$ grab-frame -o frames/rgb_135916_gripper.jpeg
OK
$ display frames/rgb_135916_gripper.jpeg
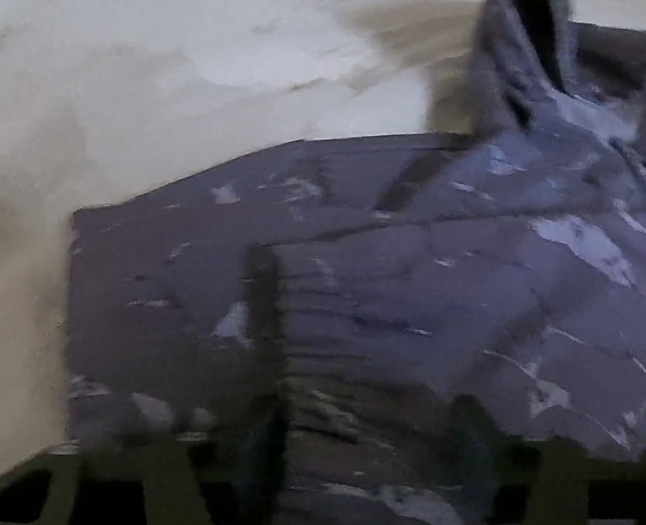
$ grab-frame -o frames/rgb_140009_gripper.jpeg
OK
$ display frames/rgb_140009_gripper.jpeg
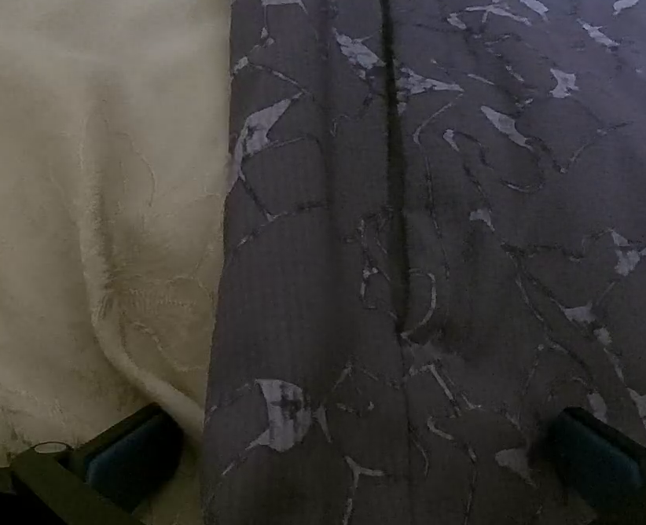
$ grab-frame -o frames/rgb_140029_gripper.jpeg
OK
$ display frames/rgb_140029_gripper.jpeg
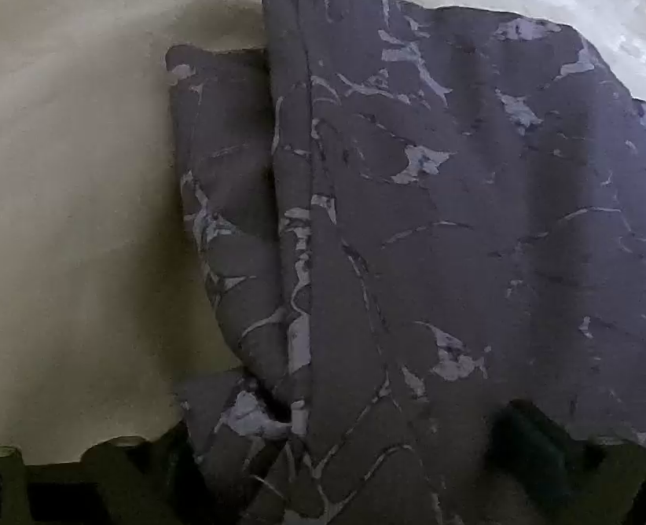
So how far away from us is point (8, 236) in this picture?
roughly 15.5 centimeters
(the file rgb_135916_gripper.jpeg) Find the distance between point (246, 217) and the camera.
roughly 20.5 centimeters
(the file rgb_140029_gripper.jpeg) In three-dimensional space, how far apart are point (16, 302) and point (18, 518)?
roughly 9.1 centimeters
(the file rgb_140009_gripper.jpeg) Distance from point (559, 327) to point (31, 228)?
roughly 14.2 centimeters
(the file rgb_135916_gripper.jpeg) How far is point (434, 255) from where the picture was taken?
roughly 18.5 centimeters
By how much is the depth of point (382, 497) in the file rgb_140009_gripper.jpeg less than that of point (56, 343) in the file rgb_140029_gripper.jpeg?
2.9 centimeters
